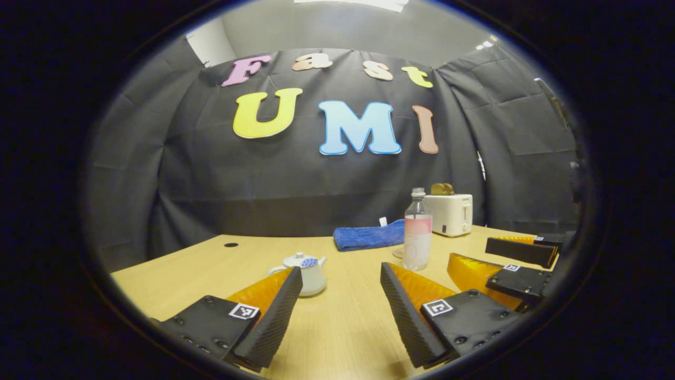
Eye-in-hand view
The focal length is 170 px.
Question: From the viewpoint of this shot, is the small white teapot under 52 cm away? Yes or no?
Answer: Yes.

Question: How much distance separates the camera from the bottle in centimeters?
Answer: 31.3 cm.

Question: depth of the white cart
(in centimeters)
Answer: No white cart in view, so I can't say.

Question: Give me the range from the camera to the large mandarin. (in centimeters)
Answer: I'd need a view that shows the large mandarin, and this one doesn't.

Question: I'm wondering how far the surface at (220, 294) is from the surface at (398, 88). (in centimeters)
Answer: 119.7 cm.

